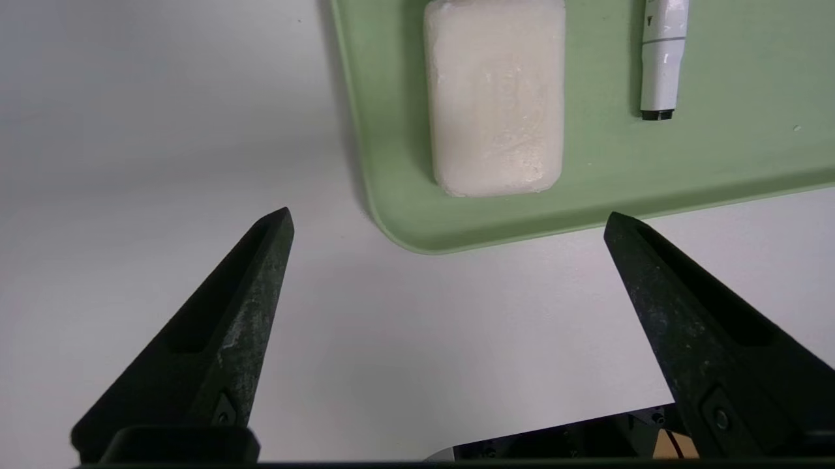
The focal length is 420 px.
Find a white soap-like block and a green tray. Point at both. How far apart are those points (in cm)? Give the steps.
White soap-like block: at (494, 38), depth ≈ 17.7 cm
Green tray: at (743, 147), depth ≈ 23.5 cm
Difference across the image ≈ 15.6 cm
Depth difference = 23.5 - 17.7 = 5.8 cm
Distance = sqrt(difference across the image^2 + depth difference^2) = sqrt(15.6^2 + 5.8^2) = 16.6 cm
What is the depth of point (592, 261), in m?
0.247
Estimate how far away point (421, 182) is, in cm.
22.0
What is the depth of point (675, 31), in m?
0.196
